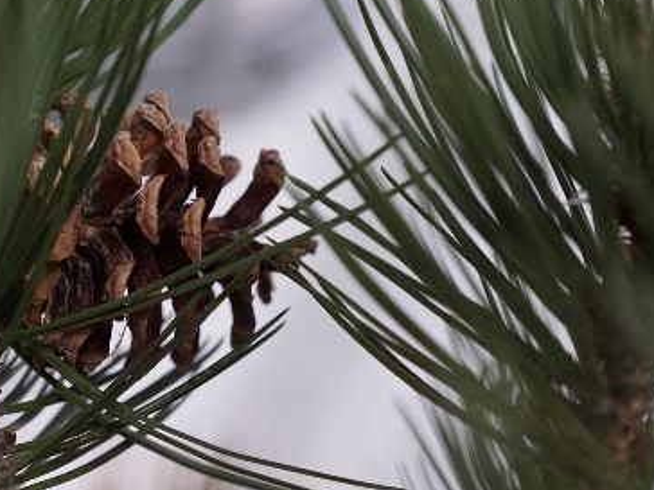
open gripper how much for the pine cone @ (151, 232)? about 5.5cm
